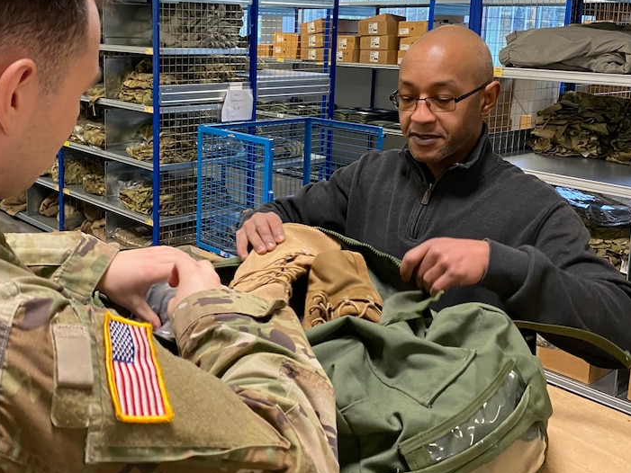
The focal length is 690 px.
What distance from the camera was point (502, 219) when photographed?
1.88 meters

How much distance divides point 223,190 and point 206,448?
3751mm

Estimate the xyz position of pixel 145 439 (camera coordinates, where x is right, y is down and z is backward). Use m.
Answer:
(-0.14, 0.17, -0.58)

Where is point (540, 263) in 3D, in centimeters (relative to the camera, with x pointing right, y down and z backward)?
(48, 6, -149)

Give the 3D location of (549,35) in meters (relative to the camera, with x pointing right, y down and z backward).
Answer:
(1.10, -0.95, -3.30)

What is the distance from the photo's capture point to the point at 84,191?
5484 millimetres

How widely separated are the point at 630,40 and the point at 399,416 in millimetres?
2768

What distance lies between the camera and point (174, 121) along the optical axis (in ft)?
15.1

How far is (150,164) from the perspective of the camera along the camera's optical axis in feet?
15.3

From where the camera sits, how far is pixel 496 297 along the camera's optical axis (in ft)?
5.70

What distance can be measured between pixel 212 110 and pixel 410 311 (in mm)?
3784

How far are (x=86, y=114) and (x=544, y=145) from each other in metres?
3.50

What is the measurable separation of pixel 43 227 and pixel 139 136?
52.9 inches

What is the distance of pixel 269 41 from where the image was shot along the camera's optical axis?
18.3ft

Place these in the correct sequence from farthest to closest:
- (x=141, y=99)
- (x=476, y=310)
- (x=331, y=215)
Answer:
1. (x=141, y=99)
2. (x=331, y=215)
3. (x=476, y=310)

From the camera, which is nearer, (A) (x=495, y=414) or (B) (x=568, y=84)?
(A) (x=495, y=414)

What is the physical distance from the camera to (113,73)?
16.1 feet

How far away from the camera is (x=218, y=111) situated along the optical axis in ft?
15.4

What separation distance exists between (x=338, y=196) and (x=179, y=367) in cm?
167

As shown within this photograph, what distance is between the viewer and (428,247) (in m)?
1.32

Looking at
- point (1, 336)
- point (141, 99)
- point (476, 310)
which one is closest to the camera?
point (1, 336)

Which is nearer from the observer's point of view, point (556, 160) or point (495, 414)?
point (495, 414)

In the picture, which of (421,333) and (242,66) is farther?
(242,66)
